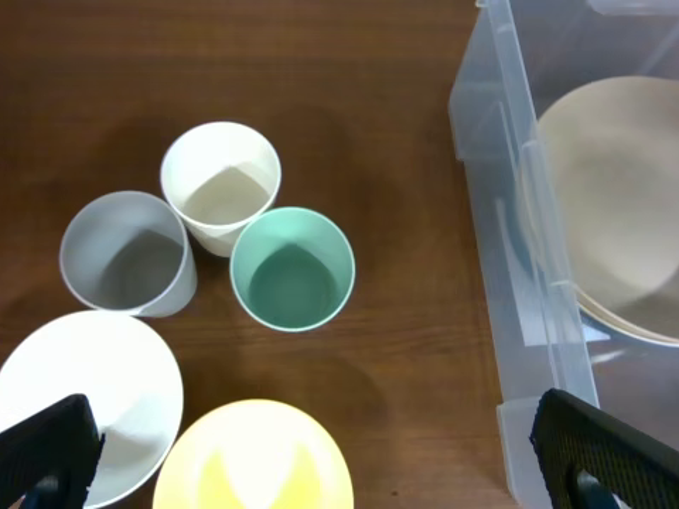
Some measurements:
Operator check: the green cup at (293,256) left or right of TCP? left
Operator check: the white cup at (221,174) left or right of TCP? left
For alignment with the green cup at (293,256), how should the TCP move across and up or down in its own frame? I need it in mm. left: 20 millimetres; down: 83 millimetres
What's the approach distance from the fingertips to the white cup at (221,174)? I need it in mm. 273 millimetres
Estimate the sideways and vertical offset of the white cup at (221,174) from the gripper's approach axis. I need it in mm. left: 76 millimetres; down: 27 millimetres
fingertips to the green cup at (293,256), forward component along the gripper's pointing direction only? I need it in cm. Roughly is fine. 24 centimetres
